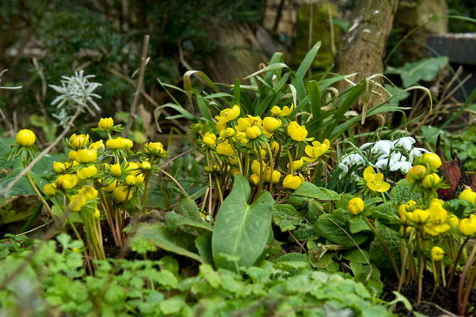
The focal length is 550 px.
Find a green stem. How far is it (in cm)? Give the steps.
Pixel: (40, 196)
Edges: (23, 161), (58, 227)
Apparent size = sqrt((58 - 23)^2 + (227 - 161)^2) = 75 px
Physical size ≈ 9.7 cm
Distance = focal length * physical size / apparent size = 550 * 9.7 / 75 = 71.1 cm
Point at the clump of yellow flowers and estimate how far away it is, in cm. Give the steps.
Pixel: (257, 150)
Edges: (192, 138), (328, 151)
Apparent size = sqrt((328 - 192)^2 + (151 - 138)^2) = 137 px
Physical size ≈ 19.6 cm
Distance = focal length * physical size / apparent size = 550 * 19.6 / 137 = 78.7 cm
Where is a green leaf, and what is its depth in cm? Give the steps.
Pixel: (242, 226)
Edges: (230, 269), (247, 180)
Apparent size = sqrt((247 - 230)^2 + (269 - 180)^2) = 91 px
Physical size ≈ 11.2 cm
Distance = focal length * physical size / apparent size = 550 * 11.2 / 91 = 67.7 cm
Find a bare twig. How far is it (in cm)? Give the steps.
Pixel: (138, 87)
Edges: (126, 137), (148, 35)
Apparent size = sqrt((148 - 126)^2 + (137 - 35)^2) = 104 px
Physical size ≈ 19.4 cm
Distance = focal length * physical size / apparent size = 550 * 19.4 / 104 = 102.6 cm
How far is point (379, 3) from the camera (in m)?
1.275
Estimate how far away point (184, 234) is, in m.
0.726
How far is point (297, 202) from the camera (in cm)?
79.9
